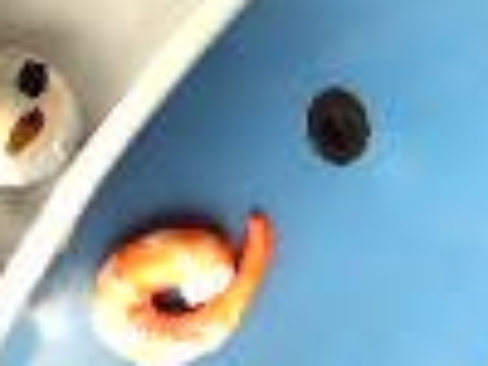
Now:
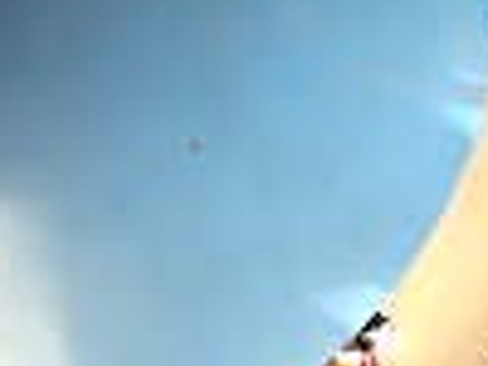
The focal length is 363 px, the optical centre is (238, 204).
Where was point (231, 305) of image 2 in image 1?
out of view
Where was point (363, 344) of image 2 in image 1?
out of view
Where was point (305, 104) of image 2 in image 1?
[416, 333]
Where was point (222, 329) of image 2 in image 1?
out of view
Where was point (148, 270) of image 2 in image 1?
out of view
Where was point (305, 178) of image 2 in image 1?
out of view
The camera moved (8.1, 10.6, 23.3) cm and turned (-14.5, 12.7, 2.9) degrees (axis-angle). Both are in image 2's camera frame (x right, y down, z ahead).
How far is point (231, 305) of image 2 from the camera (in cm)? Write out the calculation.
Match in image 1: out of view, so can't triangulate
Depth ≈ 25.6 cm
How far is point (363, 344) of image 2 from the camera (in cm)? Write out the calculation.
Match in image 1: out of view, so can't triangulate
Depth ≈ 129.9 cm
